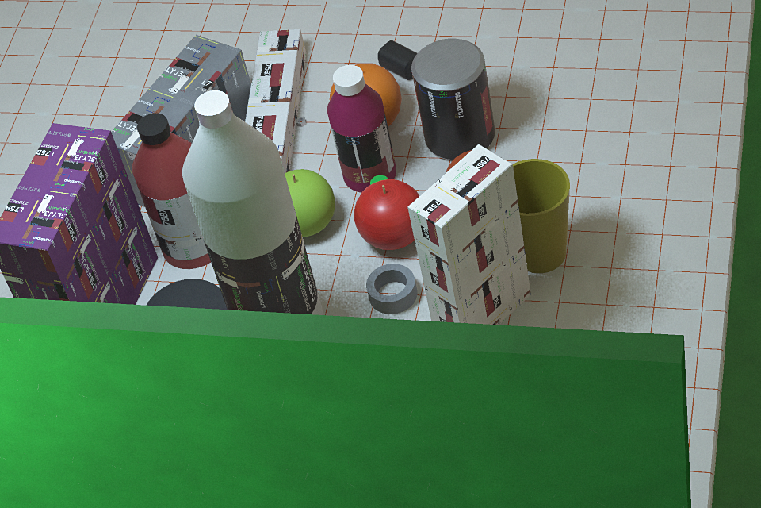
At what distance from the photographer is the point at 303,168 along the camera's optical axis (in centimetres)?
196.4

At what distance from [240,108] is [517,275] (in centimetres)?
40.2

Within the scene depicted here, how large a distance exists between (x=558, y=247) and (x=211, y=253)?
0.339 meters

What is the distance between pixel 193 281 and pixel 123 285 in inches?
2.98

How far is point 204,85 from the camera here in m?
1.938

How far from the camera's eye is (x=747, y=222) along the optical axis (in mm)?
2876

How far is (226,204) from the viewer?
5.350 feet

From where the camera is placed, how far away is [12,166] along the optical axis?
2.031 metres

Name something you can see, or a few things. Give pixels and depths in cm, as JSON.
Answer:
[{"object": "box", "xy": [277, 89], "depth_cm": 199.2}]

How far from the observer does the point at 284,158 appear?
1.939 m

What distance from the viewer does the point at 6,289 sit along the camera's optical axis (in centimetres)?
191.7

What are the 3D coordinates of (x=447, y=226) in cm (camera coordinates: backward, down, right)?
(-163.9, -2.4, 5.9)

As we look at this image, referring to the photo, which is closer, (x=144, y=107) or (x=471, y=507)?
(x=471, y=507)

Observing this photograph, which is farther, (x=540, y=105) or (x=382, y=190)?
(x=540, y=105)

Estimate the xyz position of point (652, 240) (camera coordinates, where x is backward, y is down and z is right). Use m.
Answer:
(-1.832, -0.014, 0.266)

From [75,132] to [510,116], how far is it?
0.468 meters

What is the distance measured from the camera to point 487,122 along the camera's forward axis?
6.291 ft

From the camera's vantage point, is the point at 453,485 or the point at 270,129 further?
the point at 270,129
